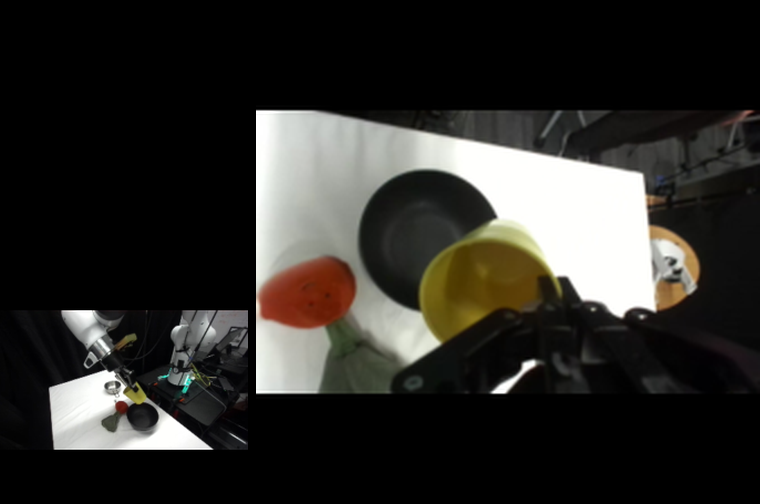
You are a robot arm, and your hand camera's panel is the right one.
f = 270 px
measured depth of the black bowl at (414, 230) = 14.6 inches
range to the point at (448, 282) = 7.0 inches
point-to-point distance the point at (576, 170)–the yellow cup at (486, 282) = 16.1 inches
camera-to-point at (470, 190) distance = 14.2 inches
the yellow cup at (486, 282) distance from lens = 8.3 inches
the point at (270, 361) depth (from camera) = 11.3 inches
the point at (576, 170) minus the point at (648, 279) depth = -3.3 inches
